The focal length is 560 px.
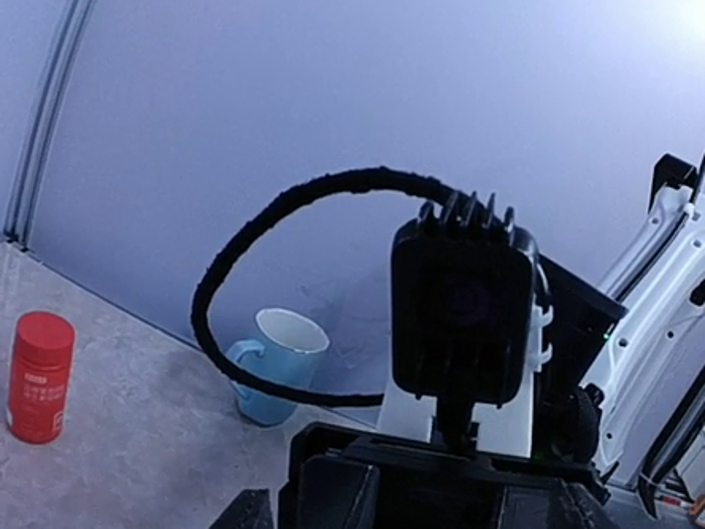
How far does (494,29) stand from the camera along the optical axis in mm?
603

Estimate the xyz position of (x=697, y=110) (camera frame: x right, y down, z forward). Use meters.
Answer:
(0.429, -0.190, 0.589)

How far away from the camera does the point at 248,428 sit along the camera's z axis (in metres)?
0.585

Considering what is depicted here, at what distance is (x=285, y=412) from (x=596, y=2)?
598 mm

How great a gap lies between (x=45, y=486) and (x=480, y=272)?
1.397 feet

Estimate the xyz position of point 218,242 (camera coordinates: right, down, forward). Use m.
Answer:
(-0.177, -0.028, 0.728)

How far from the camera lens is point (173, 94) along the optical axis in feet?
2.243

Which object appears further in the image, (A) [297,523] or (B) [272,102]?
(B) [272,102]

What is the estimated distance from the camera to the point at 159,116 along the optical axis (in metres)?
0.695

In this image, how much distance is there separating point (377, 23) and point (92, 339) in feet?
1.630

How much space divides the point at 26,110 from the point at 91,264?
0.793ft

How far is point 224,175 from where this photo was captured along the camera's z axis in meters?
0.702

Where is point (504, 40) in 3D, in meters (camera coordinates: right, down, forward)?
(0.175, -0.262, 0.605)

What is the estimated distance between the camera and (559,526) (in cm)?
8.5

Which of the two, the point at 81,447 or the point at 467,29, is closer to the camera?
the point at 81,447

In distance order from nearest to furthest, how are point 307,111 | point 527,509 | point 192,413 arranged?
point 527,509, point 192,413, point 307,111

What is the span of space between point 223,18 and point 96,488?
548mm

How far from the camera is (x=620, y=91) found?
0.599 m

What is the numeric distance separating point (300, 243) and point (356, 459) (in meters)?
0.565

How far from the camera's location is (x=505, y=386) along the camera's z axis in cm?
14.0

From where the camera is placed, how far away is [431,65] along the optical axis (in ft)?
2.057

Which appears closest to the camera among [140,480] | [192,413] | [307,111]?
[140,480]

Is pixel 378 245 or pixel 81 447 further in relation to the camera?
pixel 378 245
